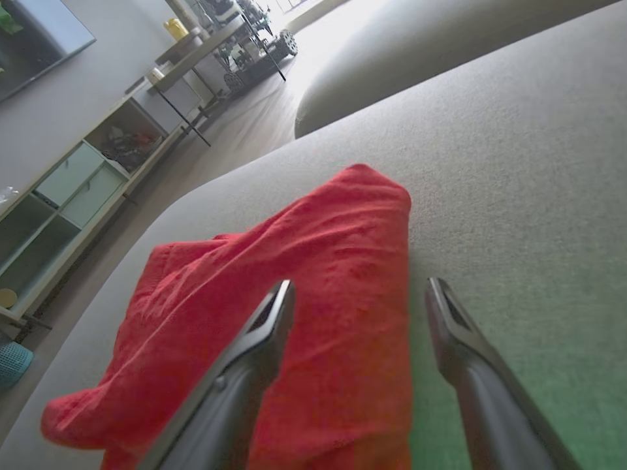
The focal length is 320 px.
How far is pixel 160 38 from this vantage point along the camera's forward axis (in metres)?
3.088

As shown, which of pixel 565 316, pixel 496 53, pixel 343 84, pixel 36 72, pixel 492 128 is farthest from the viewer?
pixel 36 72

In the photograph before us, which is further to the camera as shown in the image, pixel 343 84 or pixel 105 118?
pixel 105 118

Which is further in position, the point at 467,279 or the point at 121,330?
the point at 121,330

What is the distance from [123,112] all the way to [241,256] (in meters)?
2.747

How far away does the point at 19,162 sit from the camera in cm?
203.8

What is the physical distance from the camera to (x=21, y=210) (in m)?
1.906

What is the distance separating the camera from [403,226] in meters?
0.150

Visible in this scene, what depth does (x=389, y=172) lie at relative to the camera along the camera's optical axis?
0.758ft

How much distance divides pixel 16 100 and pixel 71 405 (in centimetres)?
266.3

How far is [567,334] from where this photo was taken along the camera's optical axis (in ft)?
0.343

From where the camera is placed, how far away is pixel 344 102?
542mm

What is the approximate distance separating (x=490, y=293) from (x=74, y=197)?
236.3 cm

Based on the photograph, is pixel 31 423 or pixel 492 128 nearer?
pixel 492 128

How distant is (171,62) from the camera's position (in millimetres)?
2760

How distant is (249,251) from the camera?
0.153 metres

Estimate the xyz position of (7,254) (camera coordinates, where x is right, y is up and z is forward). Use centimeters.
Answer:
(-158.6, -10.4, 181.4)

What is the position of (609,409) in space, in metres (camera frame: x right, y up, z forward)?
(0.094, -0.056, 0.085)

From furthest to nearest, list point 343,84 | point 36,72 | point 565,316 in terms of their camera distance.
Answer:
point 36,72, point 343,84, point 565,316

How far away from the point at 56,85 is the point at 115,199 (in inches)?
34.73

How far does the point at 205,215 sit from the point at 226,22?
2856mm

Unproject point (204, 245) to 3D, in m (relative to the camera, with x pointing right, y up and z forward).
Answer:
(-0.079, -0.008, 0.247)

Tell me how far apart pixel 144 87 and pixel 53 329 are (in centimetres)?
169.7
